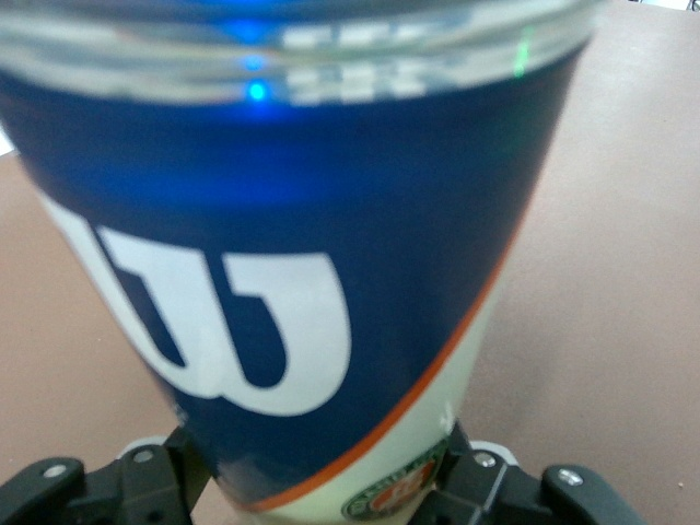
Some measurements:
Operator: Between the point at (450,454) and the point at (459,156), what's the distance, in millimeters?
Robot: About 81 mm, straight-line.
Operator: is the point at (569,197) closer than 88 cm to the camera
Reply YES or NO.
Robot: YES
